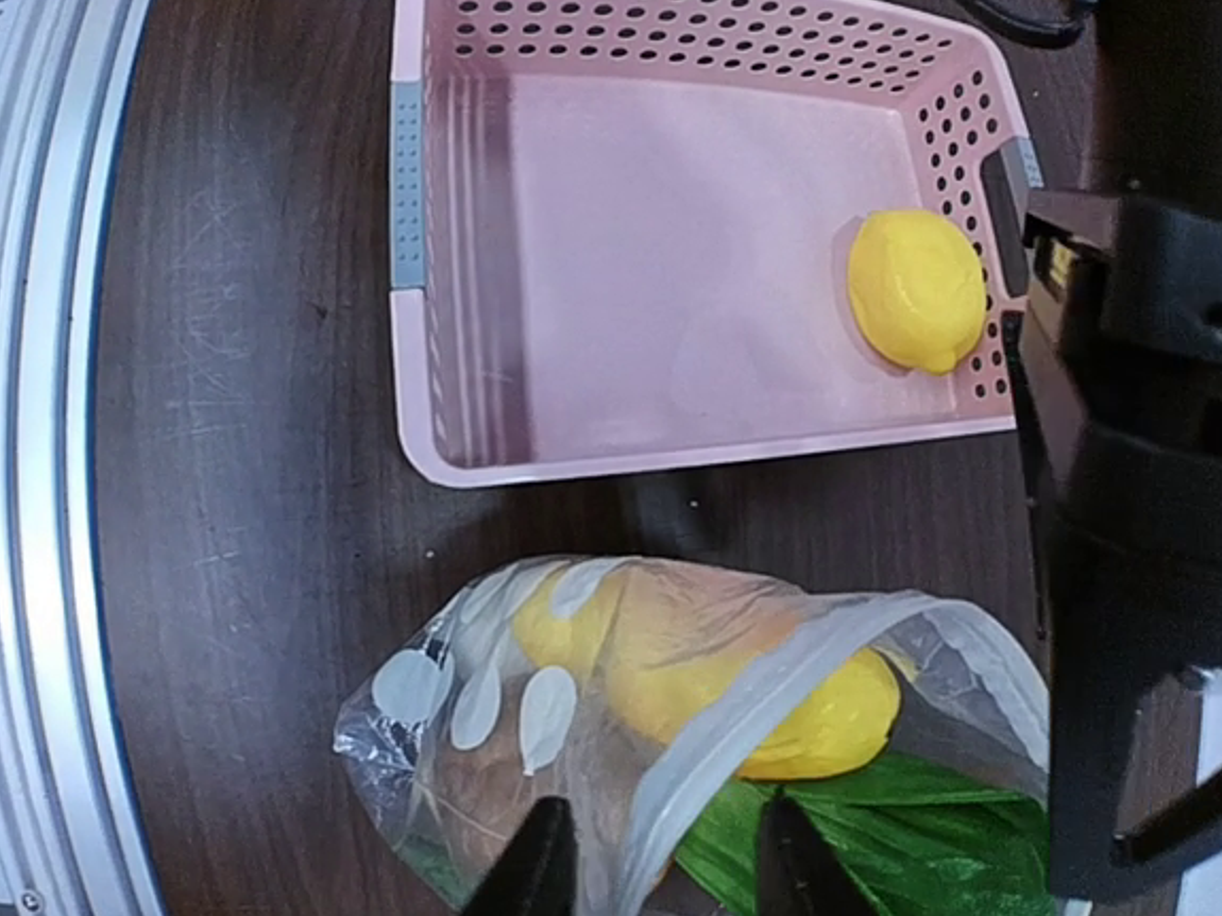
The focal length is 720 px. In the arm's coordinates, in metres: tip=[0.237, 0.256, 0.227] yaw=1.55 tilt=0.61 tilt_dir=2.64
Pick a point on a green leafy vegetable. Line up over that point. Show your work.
Green leafy vegetable: at (885, 825)
Spot straight below the gripper: (505, 634)
Error right in the image ≈ 0.088 m
Error up in the image ≈ -0.042 m
Image right, in the arm's axes = (cos(yaw), sin(yaw)) = (cos(1.55), sin(1.55)) = (0.021, 1.000)
Image up, in the arm's axes = (-sin(yaw), cos(yaw)) = (-1.000, 0.021)
Move = error right × image right + error up × image up = 0.088 × (0.021, 1.000) + (-0.042) × (-1.000, 0.021) = (0.044, 0.087) m
Target = tip + move = (0.237, 0.256) + (0.044, 0.087) = (0.281, 0.343) m
Distance to move = √(0.044² + 0.087²) = 0.097 m
Lined up before moving (within 0.02 m)? 0.097 ≥ 0.02, so no
